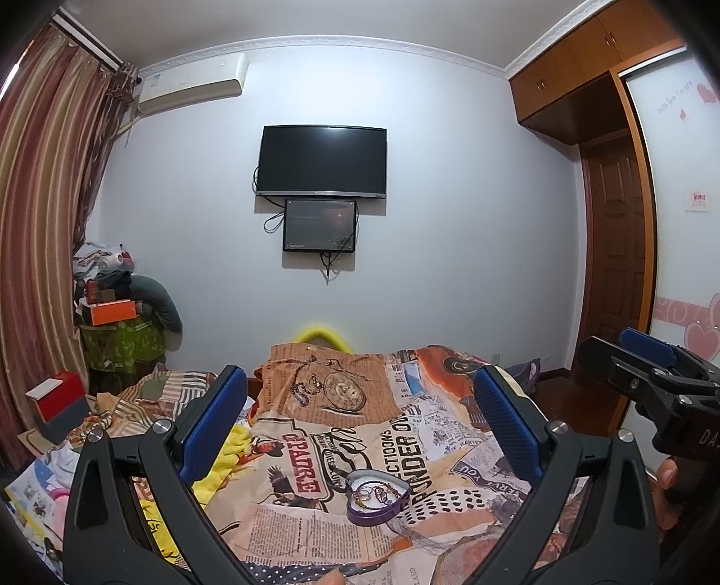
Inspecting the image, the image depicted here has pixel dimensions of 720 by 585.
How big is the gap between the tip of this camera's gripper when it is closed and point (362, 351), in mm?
1560

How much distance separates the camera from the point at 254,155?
1.427 m

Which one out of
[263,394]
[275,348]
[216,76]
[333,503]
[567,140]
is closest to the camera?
[333,503]

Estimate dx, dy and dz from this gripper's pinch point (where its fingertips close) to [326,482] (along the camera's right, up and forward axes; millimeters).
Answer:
(-57, -285, 245)

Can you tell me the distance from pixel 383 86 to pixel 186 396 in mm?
2017

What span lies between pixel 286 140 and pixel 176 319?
1.248 metres

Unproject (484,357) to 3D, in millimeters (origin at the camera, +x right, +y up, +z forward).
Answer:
(870, -475, 1771)

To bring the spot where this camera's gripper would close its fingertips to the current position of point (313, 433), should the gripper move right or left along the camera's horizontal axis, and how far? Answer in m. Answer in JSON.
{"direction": "left", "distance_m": 0.111}

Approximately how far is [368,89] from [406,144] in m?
0.469

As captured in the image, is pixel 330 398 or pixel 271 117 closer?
pixel 330 398

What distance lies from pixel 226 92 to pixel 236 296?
1.356 meters

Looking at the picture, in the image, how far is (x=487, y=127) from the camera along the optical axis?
1566mm

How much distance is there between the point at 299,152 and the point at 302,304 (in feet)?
2.875

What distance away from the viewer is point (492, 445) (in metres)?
0.438

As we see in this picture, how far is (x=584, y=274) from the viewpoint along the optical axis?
5.626 ft

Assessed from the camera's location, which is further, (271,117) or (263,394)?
(271,117)

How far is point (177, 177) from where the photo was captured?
4.508ft

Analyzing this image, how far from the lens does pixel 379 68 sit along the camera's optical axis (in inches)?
56.26

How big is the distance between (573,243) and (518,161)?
2.721 feet

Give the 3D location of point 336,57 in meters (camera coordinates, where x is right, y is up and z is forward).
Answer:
(-0.163, 1.579, 1.385)

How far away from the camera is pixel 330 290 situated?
158.5cm

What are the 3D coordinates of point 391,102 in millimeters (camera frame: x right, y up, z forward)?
(199, 1205, 1476)

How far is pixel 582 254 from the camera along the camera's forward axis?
173.9 centimetres

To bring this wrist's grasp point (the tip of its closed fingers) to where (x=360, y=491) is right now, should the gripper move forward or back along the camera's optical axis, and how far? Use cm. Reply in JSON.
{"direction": "forward", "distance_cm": 20.4}

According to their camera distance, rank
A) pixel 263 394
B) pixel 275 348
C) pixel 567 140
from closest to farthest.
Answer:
pixel 263 394 < pixel 275 348 < pixel 567 140

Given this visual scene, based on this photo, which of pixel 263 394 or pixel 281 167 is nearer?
pixel 263 394

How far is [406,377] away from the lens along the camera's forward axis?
912mm
